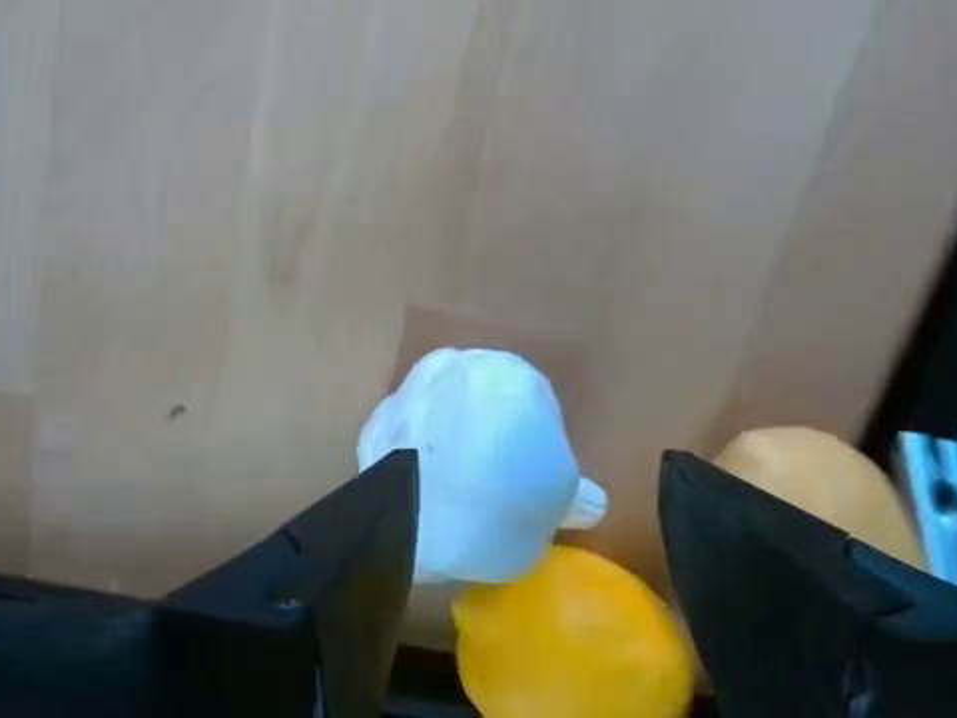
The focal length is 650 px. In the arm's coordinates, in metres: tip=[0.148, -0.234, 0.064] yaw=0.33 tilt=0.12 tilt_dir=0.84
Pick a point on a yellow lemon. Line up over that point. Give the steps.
Yellow lemon: pixel (571, 649)
Spot straight below the gripper: (490, 409)
Offset right in the image ≈ 0.022 m
Offset up in the image ≈ -0.067 m
Image right, in the arm's axes = (cos(yaw), sin(yaw)) = (cos(0.33), sin(0.33)) = (0.946, 0.324)
Image up, in the arm's axes = (-sin(yaw), cos(yaw)) = (-0.324, 0.946)
Move = offset right × image right + offset up × image up = 0.022 × (0.946, 0.324) + (-0.067) × (-0.324, 0.946) = (0.043, -0.056) m
New position = tip + move = (0.148, -0.234) + (0.043, -0.056) = (0.191, -0.290) m
Length of the move = √(0.043² + (-0.056)²) = 0.071 m
Lined up before the move (within 0.02 m)? 0.071 ≥ 0.02, so no
